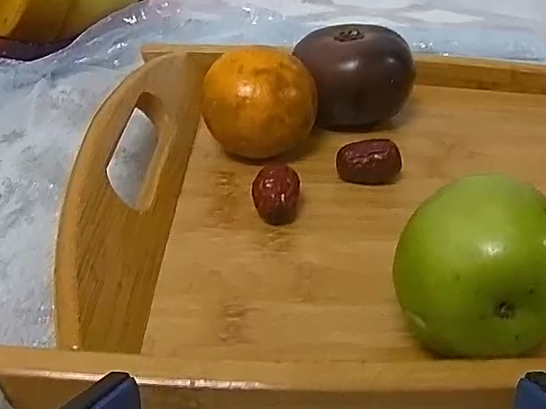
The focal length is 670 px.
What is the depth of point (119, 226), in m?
0.235
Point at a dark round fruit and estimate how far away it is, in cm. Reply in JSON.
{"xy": [355, 77], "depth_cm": 32.0}
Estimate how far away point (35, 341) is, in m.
0.216
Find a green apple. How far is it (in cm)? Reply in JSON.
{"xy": [484, 268], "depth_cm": 18.3}
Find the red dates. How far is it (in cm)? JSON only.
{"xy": [368, 161], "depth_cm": 29.3}
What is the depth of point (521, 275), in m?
0.184
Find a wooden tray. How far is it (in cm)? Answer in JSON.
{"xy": [246, 384], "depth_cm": 17.9}
